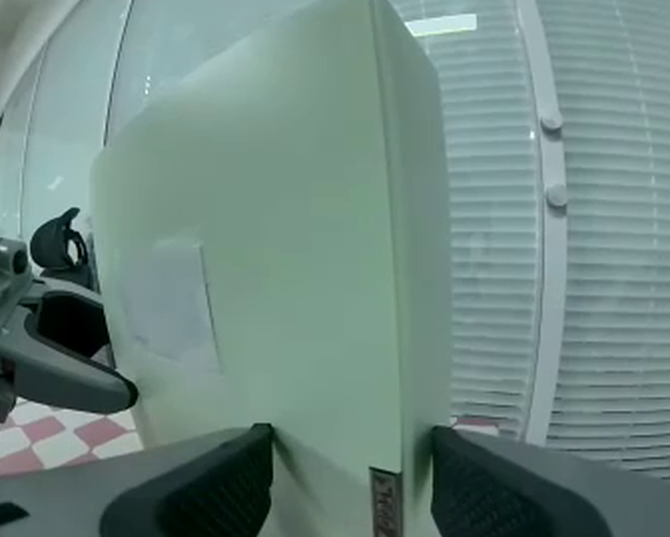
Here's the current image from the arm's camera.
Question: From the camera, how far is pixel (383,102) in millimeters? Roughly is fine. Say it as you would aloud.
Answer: Eighty-three millimetres.

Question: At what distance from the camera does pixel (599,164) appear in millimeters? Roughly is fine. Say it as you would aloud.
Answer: Three hundred forty-two millimetres.

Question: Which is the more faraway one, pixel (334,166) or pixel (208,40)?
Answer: Pixel (208,40).

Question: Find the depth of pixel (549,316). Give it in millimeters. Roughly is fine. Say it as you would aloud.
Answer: Three hundred sixty-eight millimetres.

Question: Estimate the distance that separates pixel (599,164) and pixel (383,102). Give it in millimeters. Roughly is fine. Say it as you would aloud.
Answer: Four hundred sixty-five millimetres.

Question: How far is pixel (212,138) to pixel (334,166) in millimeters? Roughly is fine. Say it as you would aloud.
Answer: Sixty millimetres.

